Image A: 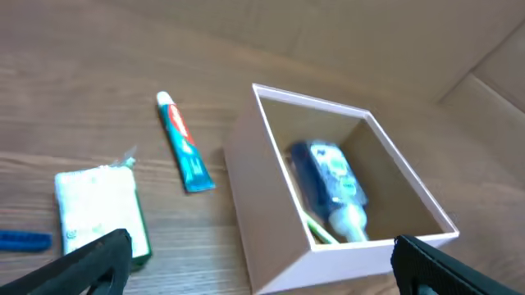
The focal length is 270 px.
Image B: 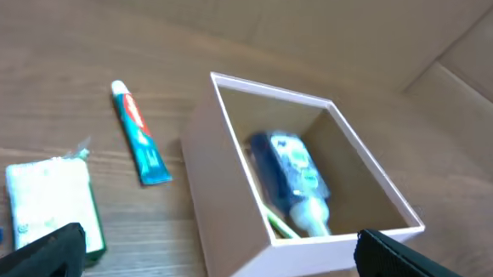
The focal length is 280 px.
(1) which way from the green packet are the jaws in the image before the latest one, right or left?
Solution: right
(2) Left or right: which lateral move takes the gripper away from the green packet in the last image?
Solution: right
